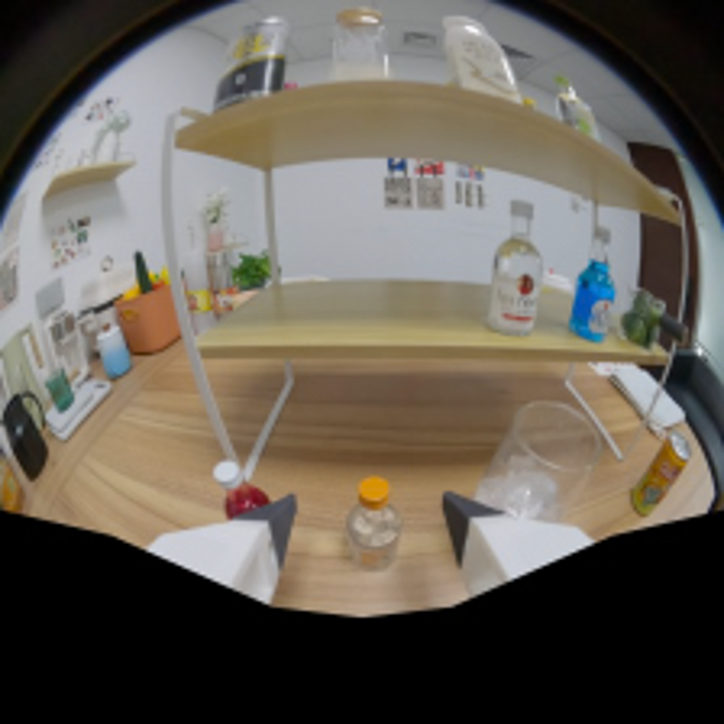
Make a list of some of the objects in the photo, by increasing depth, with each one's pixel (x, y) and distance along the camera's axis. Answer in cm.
- clear bottle with orange cap: [373, 528]; 15.4 cm
- clear glass liquor bottle: [515, 269]; 16.3 cm
- clear plastic cup: [547, 454]; 16.4 cm
- red bottle with white cap: [244, 496]; 16.9 cm
- orange storage bin: [150, 321]; 51.3 cm

